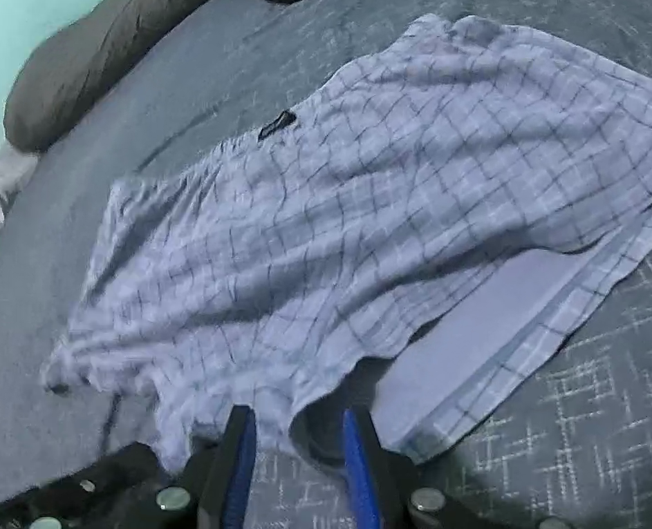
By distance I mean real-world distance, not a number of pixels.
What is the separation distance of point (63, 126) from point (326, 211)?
1.104 meters

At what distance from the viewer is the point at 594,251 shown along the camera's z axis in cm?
13.9

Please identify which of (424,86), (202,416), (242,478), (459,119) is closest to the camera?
(242,478)

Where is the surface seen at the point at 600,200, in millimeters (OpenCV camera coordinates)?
(111, -29, 145)

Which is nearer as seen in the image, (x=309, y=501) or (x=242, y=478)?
(x=242, y=478)

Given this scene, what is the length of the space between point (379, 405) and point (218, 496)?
0.290ft

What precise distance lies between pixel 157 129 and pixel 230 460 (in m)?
0.491

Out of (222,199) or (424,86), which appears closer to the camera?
(424,86)

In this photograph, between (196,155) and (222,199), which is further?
(196,155)

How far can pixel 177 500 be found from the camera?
0.238 feet

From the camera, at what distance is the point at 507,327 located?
144mm

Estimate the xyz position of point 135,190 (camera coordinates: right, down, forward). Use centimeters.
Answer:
(-16.3, -6.8, 34.1)

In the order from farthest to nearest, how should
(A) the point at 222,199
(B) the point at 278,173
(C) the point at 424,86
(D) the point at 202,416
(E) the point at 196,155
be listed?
(E) the point at 196,155
(A) the point at 222,199
(B) the point at 278,173
(C) the point at 424,86
(D) the point at 202,416

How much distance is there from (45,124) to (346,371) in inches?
47.52

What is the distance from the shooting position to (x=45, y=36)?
104.3 centimetres

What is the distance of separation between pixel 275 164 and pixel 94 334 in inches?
7.82

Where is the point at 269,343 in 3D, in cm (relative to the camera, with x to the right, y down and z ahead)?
(-2.7, 3.8, 19.9)

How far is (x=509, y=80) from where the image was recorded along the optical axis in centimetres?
19.9

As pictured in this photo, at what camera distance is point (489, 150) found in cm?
18.9

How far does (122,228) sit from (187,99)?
0.784 feet

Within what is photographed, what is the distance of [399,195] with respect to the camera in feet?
0.669

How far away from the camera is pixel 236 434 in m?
0.101

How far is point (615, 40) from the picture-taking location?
18.3 centimetres
